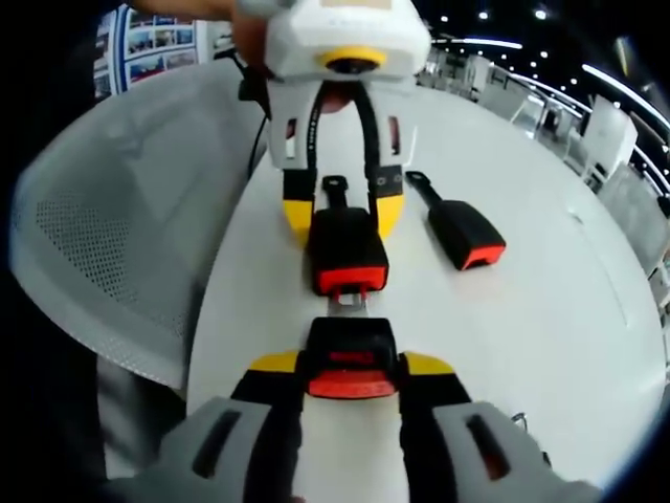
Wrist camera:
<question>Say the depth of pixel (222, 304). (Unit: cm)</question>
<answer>14.7 centimetres</answer>
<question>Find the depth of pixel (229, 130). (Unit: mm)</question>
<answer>256 millimetres</answer>
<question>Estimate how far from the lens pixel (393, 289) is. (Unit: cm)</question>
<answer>16.1 centimetres</answer>
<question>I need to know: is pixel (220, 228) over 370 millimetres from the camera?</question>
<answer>no</answer>
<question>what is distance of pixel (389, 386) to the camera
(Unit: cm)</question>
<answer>9.9 centimetres</answer>
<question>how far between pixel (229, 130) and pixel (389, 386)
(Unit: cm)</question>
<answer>35.3 centimetres</answer>
